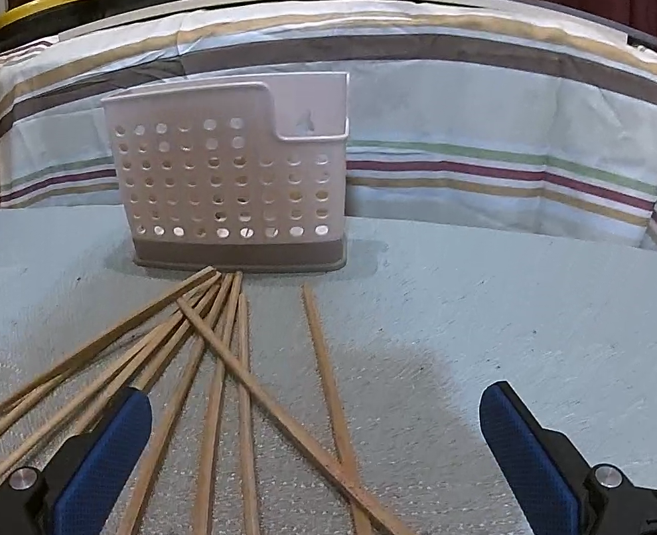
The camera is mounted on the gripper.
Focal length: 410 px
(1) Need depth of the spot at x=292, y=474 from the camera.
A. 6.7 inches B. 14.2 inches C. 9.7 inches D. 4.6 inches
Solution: A
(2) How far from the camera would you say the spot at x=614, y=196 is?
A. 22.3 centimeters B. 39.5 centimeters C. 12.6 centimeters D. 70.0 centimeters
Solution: B
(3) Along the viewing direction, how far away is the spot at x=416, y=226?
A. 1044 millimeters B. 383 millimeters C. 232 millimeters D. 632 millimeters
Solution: B
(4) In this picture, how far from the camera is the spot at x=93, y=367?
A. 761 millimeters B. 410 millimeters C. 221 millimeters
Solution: C
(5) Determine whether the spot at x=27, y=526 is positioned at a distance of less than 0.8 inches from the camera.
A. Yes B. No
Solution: B
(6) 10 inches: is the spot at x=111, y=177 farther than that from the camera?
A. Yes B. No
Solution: A
